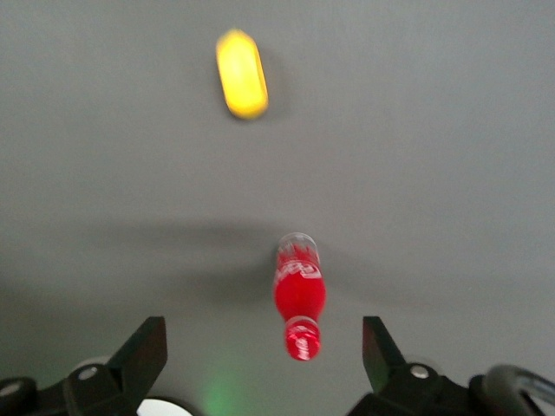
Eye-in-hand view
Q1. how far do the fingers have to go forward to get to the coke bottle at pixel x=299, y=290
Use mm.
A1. 120

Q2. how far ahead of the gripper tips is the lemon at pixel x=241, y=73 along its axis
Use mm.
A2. 182

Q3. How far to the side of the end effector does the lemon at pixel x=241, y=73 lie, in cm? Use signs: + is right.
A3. -2.9

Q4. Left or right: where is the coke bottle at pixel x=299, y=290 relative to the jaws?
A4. right

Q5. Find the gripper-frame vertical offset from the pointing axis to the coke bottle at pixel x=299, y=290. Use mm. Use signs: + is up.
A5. -31

